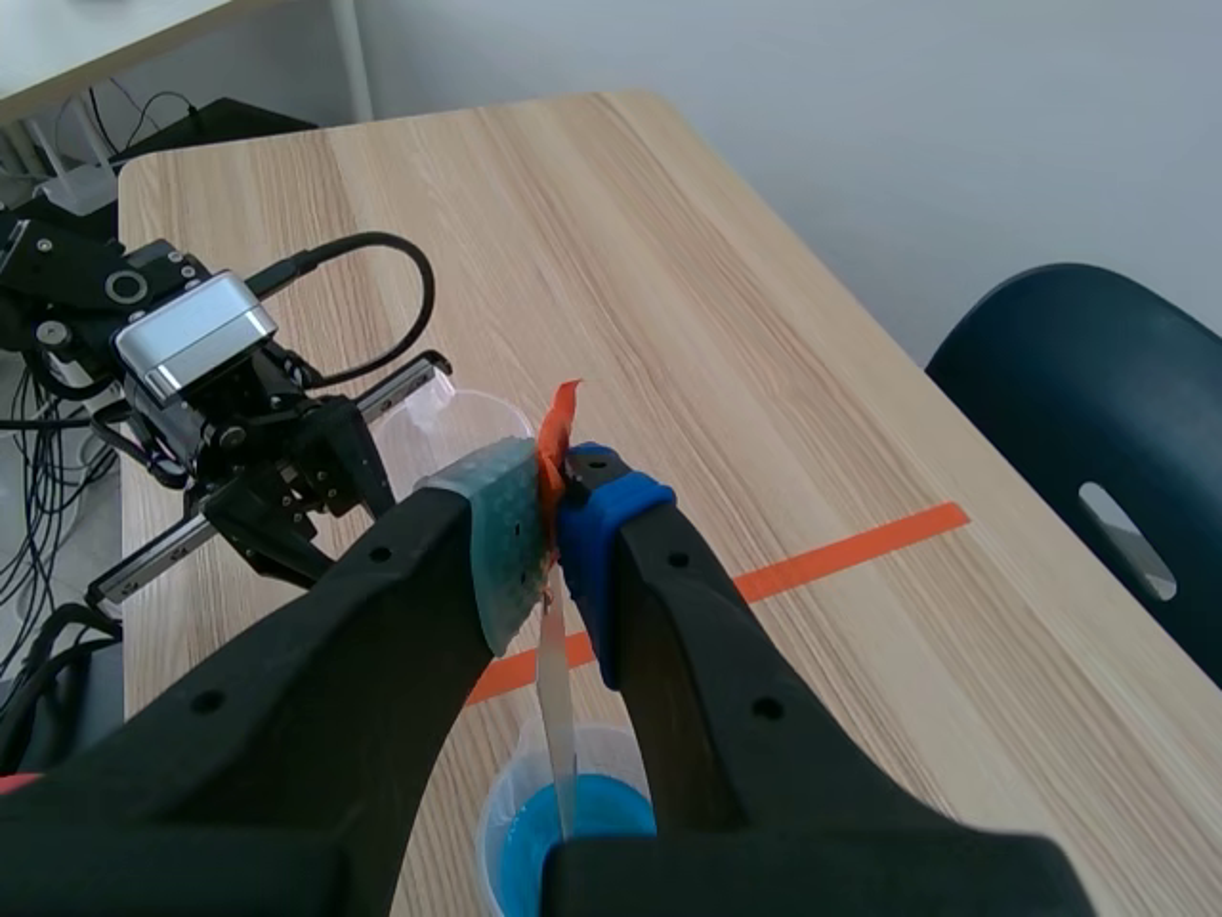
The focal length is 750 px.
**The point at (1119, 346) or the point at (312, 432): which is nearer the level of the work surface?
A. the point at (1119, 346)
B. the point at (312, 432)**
A. the point at (1119, 346)

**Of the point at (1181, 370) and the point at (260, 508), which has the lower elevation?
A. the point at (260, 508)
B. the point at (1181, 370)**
B. the point at (1181, 370)

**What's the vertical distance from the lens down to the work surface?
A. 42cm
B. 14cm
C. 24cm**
A. 42cm

